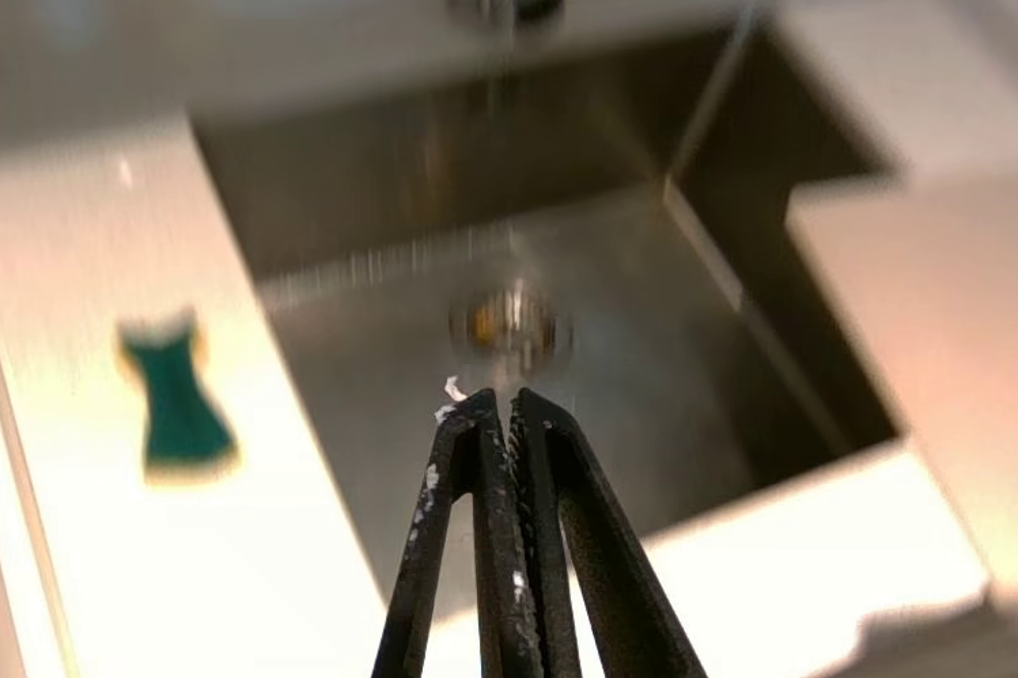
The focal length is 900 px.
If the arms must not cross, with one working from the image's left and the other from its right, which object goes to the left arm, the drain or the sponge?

the sponge

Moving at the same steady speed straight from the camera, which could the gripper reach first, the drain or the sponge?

the sponge

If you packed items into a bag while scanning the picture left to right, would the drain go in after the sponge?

yes

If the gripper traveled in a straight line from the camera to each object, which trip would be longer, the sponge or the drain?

the drain

